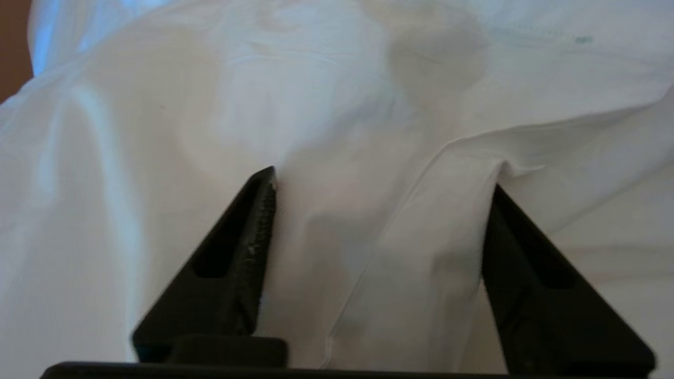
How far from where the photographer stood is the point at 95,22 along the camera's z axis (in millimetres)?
500

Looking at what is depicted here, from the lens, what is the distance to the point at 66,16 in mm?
658
